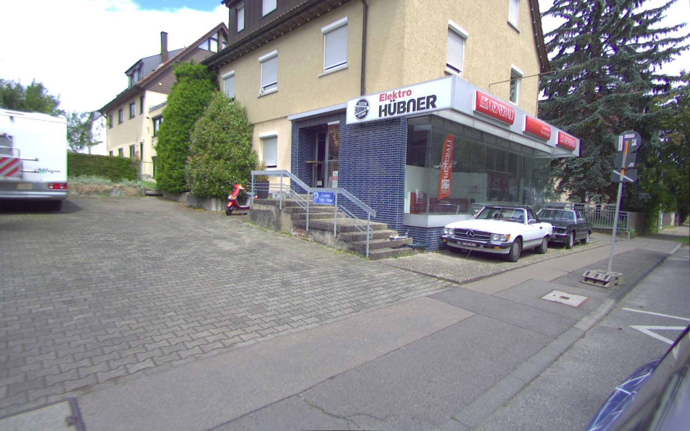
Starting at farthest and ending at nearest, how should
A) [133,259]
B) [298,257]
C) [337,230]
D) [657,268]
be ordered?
[657,268] → [337,230] → [298,257] → [133,259]

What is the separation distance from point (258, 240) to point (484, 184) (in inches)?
301

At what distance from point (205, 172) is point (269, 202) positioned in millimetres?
4140

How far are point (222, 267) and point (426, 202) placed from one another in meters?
6.08

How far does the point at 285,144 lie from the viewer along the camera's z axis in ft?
43.5

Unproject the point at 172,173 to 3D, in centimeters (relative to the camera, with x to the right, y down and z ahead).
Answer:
(-729, -158, 1548)

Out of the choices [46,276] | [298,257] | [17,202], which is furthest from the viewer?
[17,202]

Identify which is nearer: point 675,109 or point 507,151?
point 507,151

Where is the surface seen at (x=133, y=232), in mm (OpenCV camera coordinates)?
(-4869, 486, 8410)

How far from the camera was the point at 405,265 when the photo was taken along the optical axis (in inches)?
286

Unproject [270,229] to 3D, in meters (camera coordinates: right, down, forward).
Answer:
(-2.05, 0.50, 10.42)

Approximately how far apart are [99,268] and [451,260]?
6.72 m

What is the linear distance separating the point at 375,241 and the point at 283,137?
265 inches

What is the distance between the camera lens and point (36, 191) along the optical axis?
9.68 metres

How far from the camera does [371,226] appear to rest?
7784 millimetres

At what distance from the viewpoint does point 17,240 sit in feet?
22.5

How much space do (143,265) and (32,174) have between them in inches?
261

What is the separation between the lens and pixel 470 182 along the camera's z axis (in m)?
11.9

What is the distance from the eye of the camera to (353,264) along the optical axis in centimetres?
705

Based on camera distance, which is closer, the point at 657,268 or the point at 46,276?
the point at 46,276

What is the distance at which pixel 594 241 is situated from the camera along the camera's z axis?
46.6ft

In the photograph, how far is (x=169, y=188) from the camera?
15.8 metres

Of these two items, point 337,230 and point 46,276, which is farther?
point 337,230
